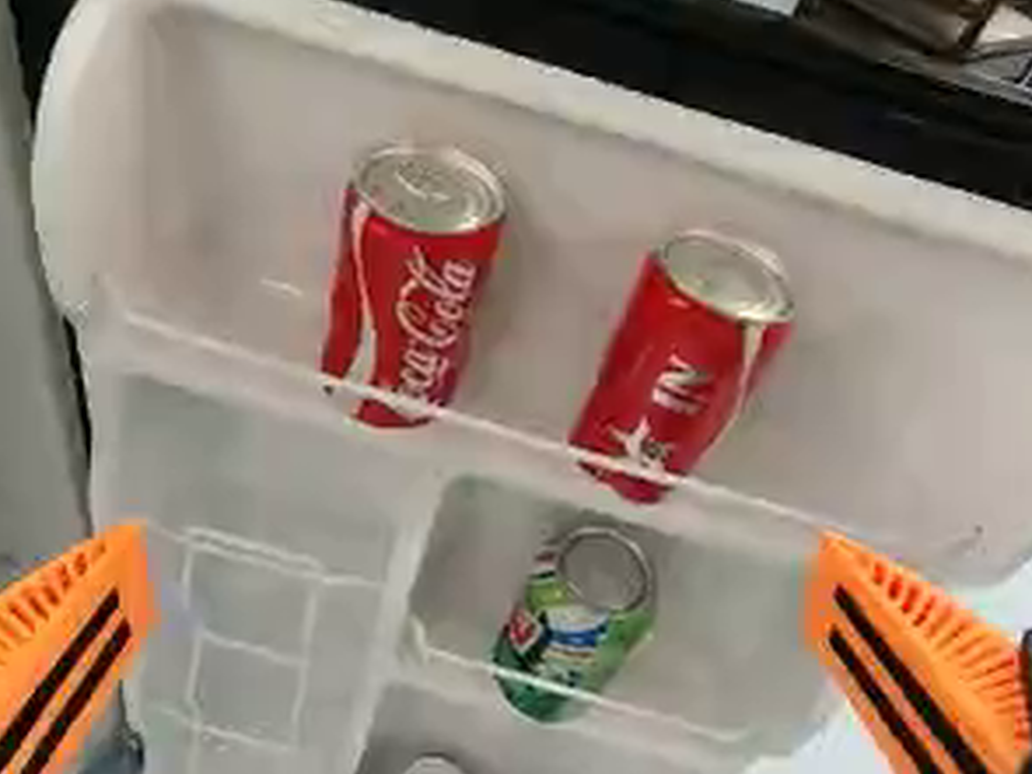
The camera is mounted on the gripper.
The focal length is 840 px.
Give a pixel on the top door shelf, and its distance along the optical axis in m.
928,334, 0.333 metres

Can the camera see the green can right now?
Yes

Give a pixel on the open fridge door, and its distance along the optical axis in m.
596,15, 0.279 metres

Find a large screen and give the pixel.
Not in frame

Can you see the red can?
Yes

